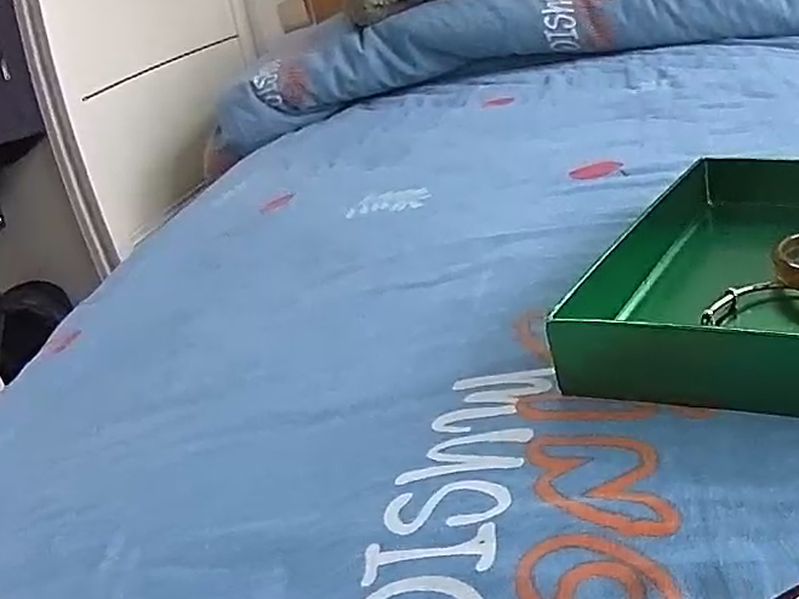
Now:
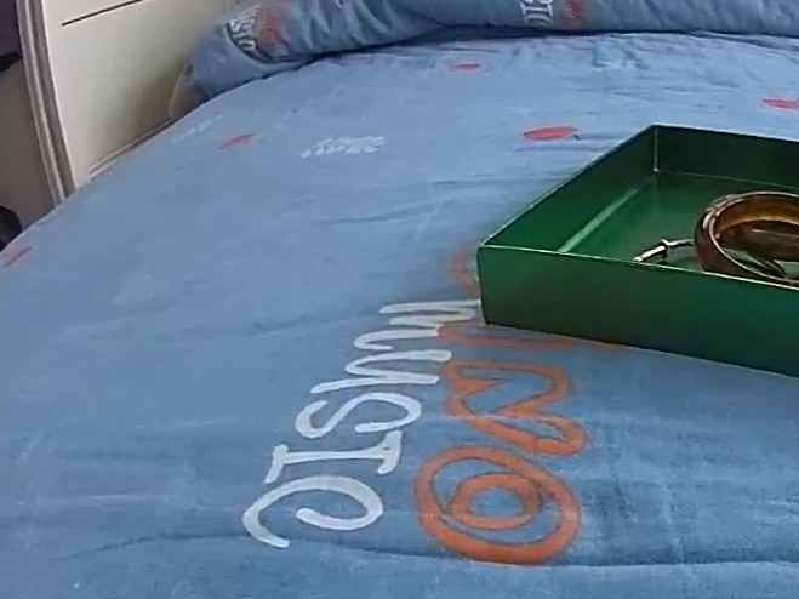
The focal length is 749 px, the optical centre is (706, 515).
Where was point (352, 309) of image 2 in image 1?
[422, 388]
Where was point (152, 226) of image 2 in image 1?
[203, 303]
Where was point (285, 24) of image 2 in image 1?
[309, 76]
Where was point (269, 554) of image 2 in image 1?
out of view
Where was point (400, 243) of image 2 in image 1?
[461, 309]
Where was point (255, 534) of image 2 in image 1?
out of view
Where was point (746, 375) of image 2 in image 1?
out of view
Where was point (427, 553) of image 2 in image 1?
out of view
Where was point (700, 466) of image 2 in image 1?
[797, 538]
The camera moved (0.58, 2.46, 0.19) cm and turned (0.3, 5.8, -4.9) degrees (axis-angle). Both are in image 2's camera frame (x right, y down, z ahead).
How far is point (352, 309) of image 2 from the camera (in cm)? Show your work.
In image 1: (422, 388)
Lens distortion: too large to triangulate
Depth ≈ 30.2 cm
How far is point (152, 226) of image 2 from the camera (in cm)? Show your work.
In image 1: (203, 303)
Lens distortion: too large to triangulate
Depth ≈ 42.1 cm
